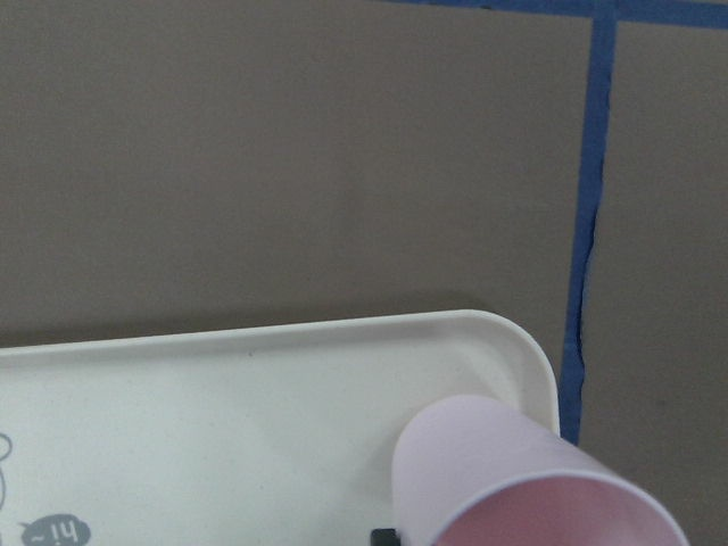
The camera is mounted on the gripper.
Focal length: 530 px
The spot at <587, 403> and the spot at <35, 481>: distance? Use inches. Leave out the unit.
9.0

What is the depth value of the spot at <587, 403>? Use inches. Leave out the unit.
8.6

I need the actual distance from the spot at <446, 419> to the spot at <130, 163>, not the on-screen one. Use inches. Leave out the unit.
6.3

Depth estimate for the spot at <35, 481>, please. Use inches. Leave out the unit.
8.5

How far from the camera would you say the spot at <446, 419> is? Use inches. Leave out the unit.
7.9

